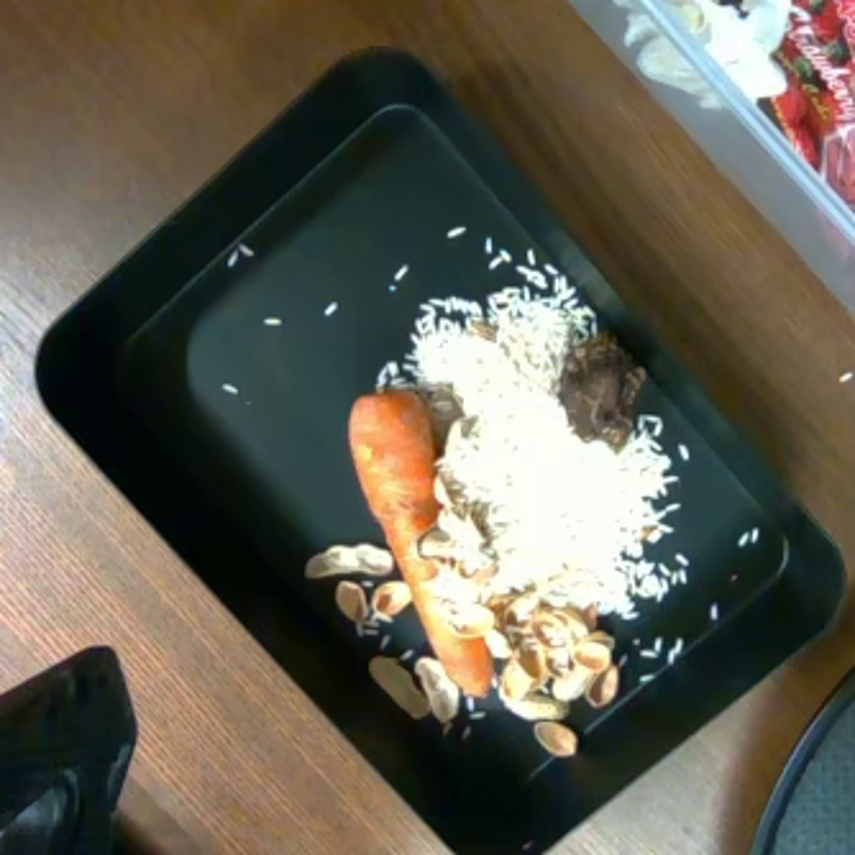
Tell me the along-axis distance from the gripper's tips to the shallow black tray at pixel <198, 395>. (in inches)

approximately 9.1 in

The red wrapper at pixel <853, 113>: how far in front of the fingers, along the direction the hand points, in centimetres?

approximately 26.1 cm

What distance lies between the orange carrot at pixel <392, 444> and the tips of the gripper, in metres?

approximately 0.220 m

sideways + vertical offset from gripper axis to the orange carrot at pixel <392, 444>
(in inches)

2.1 in to the left, 3.1 in down

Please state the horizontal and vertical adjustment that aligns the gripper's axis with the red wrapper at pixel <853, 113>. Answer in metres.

0.120 m to the right, 0.030 m up

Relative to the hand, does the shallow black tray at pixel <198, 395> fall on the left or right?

left

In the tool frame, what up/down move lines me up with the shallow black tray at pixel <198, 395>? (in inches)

3.0 in down

